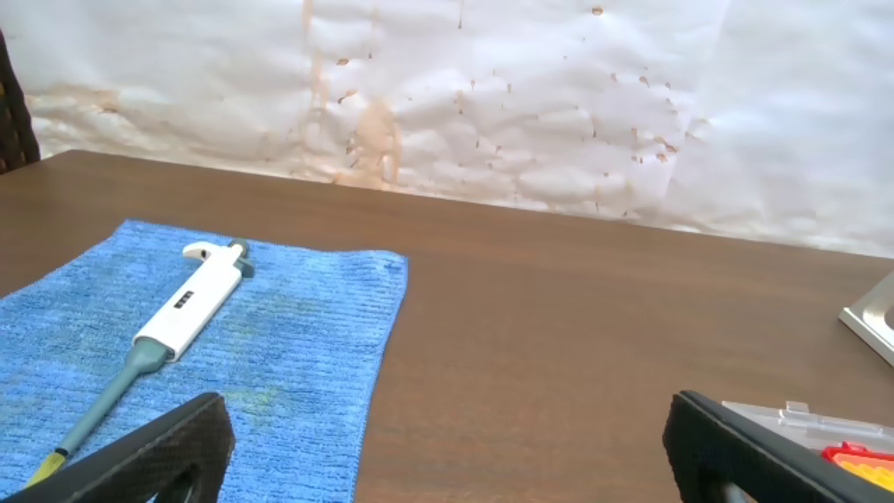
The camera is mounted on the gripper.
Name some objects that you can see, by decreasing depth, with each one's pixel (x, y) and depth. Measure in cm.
1. blue cloth: [295, 351]; 34.3 cm
2. white and gray pipette: [175, 326]; 32.4 cm
3. clear plastic box: [816, 432]; 31.5 cm

